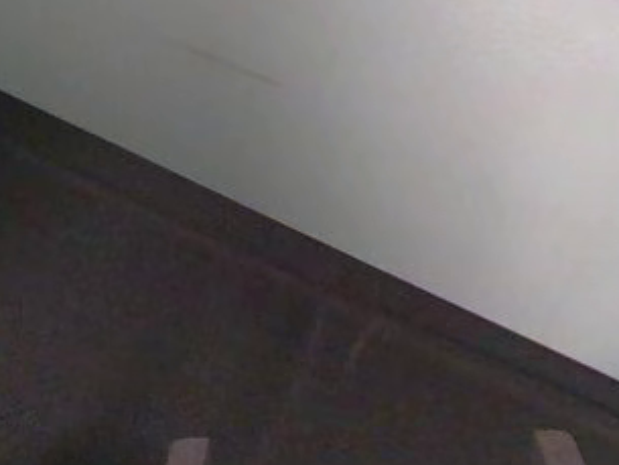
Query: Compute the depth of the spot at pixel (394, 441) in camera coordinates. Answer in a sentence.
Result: The spot at pixel (394, 441) sits about 334 millimeters away.
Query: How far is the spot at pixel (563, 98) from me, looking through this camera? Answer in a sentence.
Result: It's 651 millimeters away.
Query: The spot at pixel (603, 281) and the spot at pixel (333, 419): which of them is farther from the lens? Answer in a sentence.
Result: The spot at pixel (603, 281), it's more distant.
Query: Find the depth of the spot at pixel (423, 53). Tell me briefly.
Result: Roughly 673 millimeters.
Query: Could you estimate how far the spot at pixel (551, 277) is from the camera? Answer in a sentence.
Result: I'd estimate 726 millimeters.
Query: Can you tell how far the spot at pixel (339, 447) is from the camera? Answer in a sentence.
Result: It's roughly 323 millimeters from the lens.
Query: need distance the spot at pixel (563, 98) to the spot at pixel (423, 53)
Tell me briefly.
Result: 122 millimeters or so.
